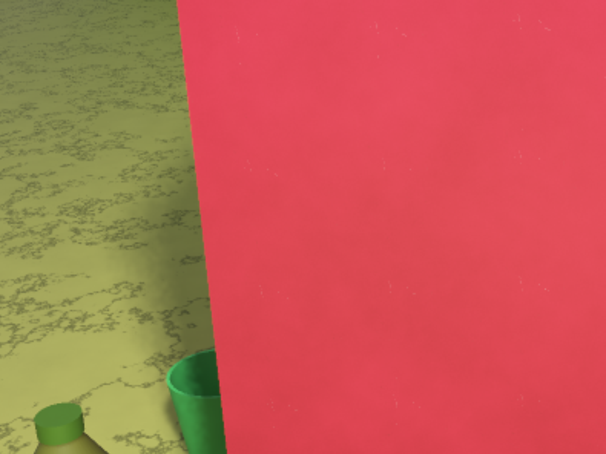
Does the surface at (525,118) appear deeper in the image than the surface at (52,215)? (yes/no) no
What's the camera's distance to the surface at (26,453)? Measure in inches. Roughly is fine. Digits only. 35
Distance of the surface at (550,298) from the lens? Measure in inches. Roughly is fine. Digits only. 19
